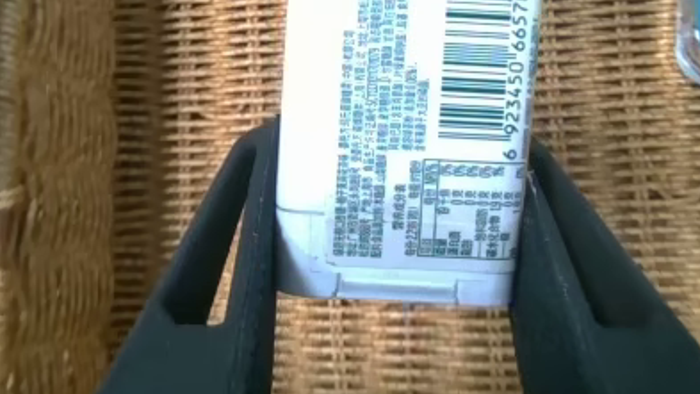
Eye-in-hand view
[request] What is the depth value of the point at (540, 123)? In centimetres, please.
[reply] I'd estimate 22 cm.
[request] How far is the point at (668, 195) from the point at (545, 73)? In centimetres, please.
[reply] It comes to 6 cm.
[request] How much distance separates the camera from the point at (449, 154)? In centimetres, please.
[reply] I'd estimate 11 cm.
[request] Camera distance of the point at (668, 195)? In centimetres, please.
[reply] That's 21 cm.
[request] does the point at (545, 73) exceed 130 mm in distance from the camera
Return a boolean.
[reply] true
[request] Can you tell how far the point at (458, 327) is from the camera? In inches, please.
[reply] Depth: 9 in.
